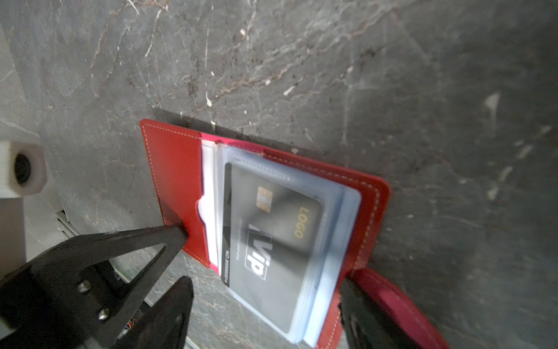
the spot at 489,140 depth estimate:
6.0 cm
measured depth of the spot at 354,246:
8.6 cm
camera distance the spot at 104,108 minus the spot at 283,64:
10.3 cm
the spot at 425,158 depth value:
6.9 cm
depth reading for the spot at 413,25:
6.3 cm
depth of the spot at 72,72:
21.0 cm
